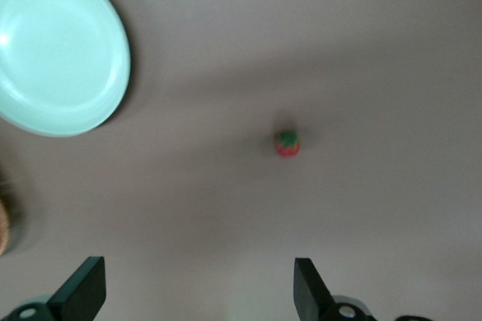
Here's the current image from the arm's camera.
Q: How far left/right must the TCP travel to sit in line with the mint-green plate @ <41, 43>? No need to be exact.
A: 20 cm to the left
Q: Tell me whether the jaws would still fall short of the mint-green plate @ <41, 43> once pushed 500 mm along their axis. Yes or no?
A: no
